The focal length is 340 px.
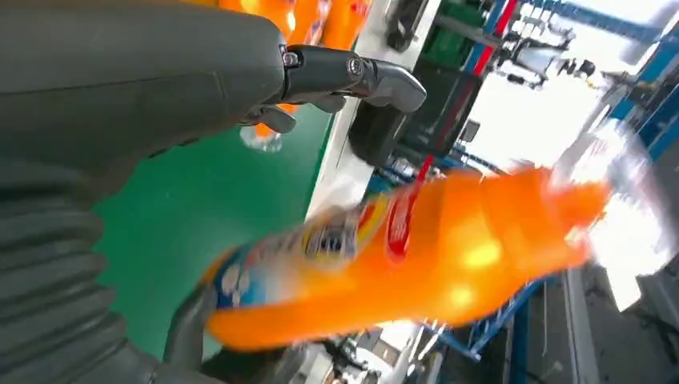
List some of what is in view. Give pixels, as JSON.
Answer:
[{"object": "bottle", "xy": [415, 256]}]

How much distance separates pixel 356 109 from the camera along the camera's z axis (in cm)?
100.6

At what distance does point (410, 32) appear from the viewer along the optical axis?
950 millimetres
